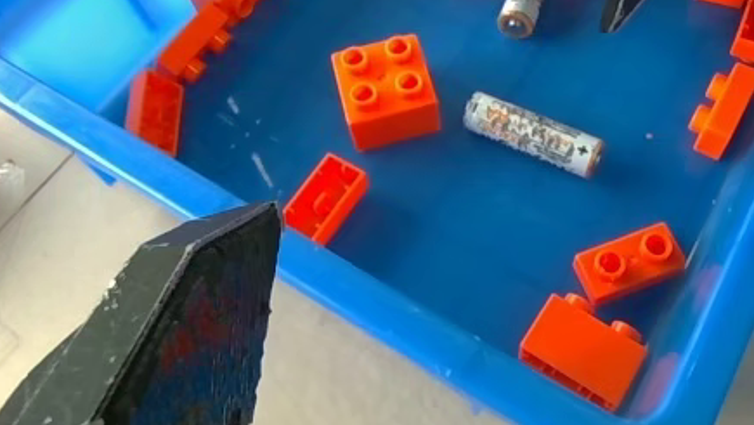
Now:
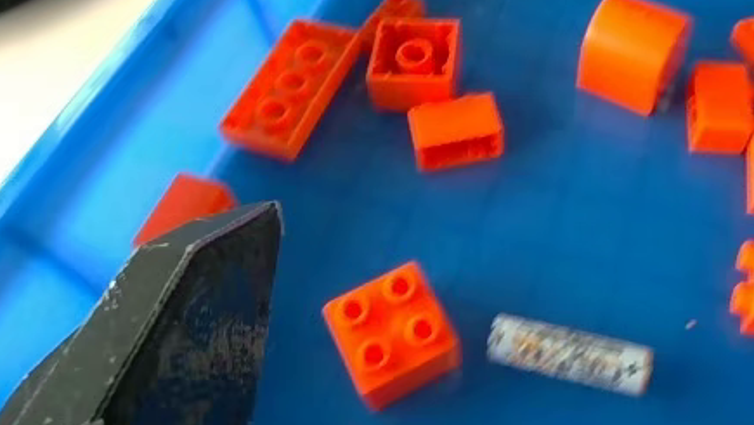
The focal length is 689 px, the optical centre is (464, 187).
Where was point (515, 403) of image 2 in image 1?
[478, 166]
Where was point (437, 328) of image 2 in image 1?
[422, 83]
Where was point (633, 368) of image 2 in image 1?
[583, 149]
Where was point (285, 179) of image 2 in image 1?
out of view
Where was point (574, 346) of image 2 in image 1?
[537, 123]
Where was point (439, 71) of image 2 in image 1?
out of view
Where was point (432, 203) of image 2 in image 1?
[448, 1]
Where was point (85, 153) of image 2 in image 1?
out of view
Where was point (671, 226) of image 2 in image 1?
[656, 55]
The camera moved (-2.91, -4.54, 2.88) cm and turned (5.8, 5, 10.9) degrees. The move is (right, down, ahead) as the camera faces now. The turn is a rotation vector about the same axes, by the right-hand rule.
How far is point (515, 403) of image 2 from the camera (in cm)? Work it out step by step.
In image 1: (478, 166)
Lens distortion: small
Corrected for the turn = (478, 166) rotated by (-5.8, -5, -10.9) degrees = (420, 239)
Parallax in y = 239 - 403 = -164 px
Pixels from centre = 239 - 187 = 52 px
Depth = (focal length * move down - pixels from centre * move ahead) / parallax = (689 * (-4.54) - 52 * 2.88) / (-164) = (-3128.06 - 149.76) / (-164) = -3277.82 / (-164) = 20.0 cm
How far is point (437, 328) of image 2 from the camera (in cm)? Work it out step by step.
In image 1: (422, 83)
Lens distortion: small
Corrected for the turn = (422, 83) rotated by (-5.8, -5, -10.9) degrees = (350, 168)
Parallax in y = 168 - 328 = -160 px
Pixels from centre = 168 - 187 = -19 px
Depth = (focal length * move down - pixels from centre * move ahead) / parallax = (689 * (-4.54) - (-19) * 2.88) / (-160) = (-3128.06 - (-54.72)) / (-160) = -3073.34 / (-160) = 19.2 cm
